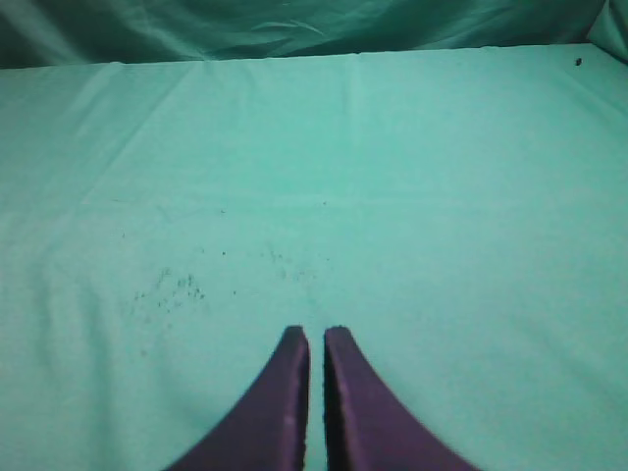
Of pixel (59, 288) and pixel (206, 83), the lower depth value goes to pixel (59, 288).
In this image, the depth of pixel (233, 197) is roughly 15.9 in.
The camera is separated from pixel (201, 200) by 15.9 in.
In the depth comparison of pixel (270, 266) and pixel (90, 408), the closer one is pixel (90, 408).
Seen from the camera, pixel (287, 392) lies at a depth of 3.3 in.
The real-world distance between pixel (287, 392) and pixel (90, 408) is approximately 8.7 in.
